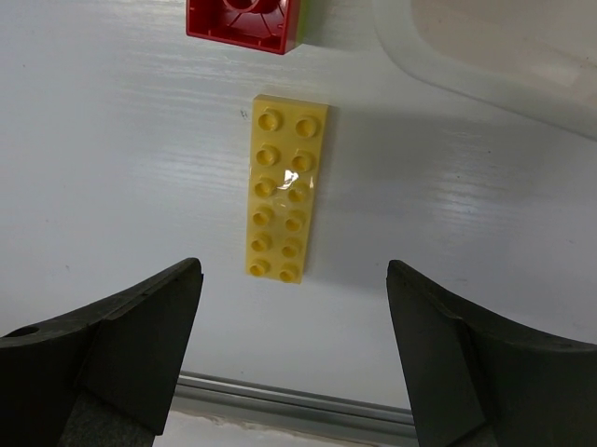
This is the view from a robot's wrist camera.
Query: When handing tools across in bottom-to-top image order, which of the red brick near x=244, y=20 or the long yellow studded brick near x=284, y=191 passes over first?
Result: The long yellow studded brick.
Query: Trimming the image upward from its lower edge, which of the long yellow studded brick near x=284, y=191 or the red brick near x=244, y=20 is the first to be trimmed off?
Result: The long yellow studded brick.
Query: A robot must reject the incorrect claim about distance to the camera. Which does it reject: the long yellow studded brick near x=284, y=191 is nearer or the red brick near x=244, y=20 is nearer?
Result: The long yellow studded brick is nearer.
